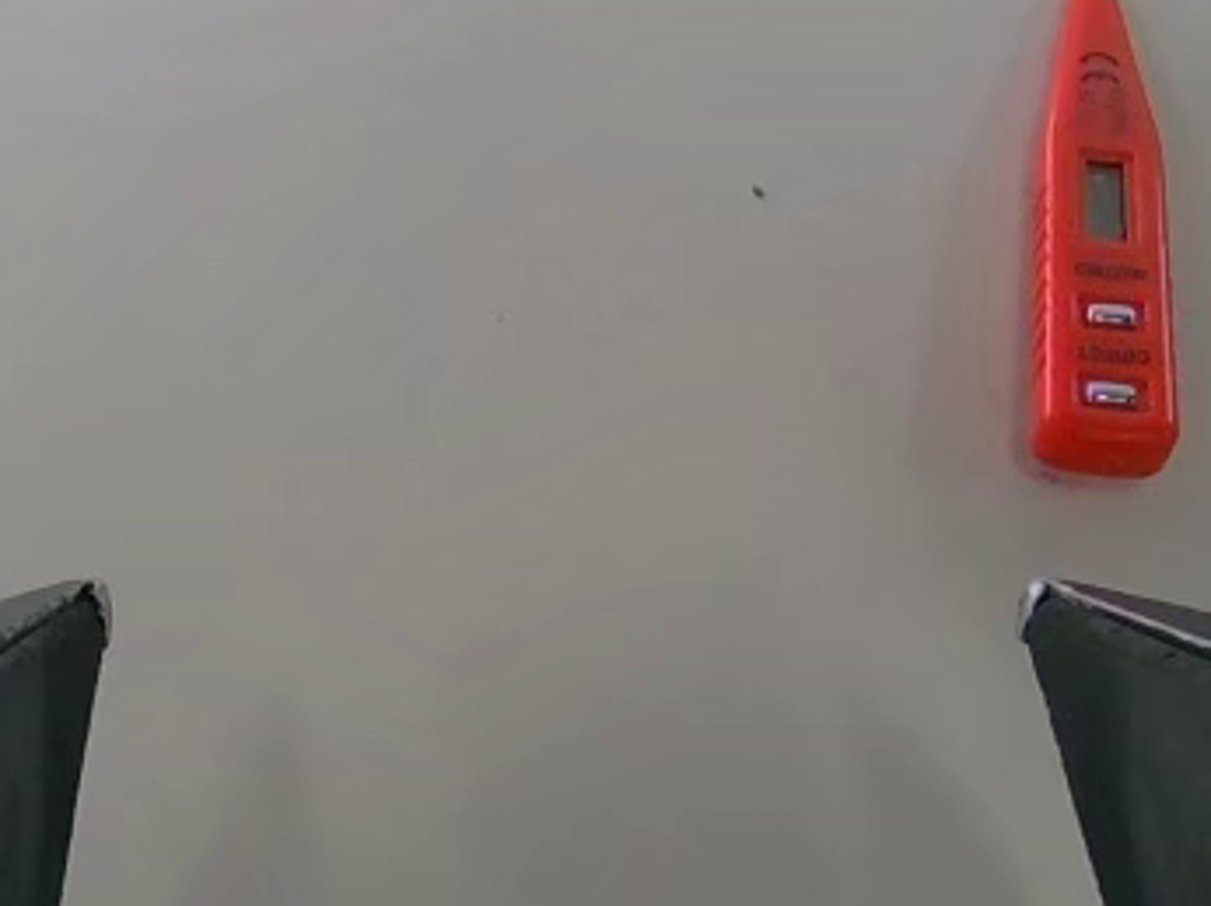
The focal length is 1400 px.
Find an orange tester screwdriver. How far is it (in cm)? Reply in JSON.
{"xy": [1107, 418], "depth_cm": 15.9}
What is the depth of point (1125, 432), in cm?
15.8
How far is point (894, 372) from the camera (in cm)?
17.2
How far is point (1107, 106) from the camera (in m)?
0.18
